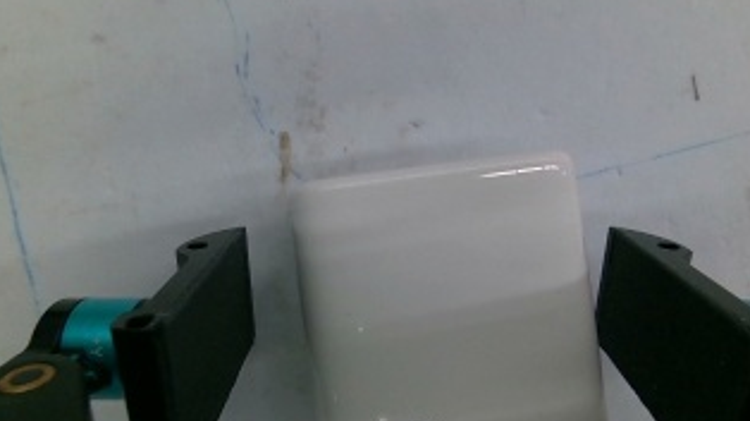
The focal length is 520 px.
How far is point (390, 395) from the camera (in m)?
0.079
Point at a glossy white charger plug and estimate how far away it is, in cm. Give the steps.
Location: (447, 309)
Endpoints: (317, 367), (592, 334)
Apparent span = √((592 - 317)² + (367 - 334)²) = 277 px
Actual span ≈ 4.3 cm
Distance = focal length × actual span / apparent span = 520 × 4.3 / 277 = 8.1 cm
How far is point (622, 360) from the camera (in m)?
0.087
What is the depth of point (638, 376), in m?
0.082
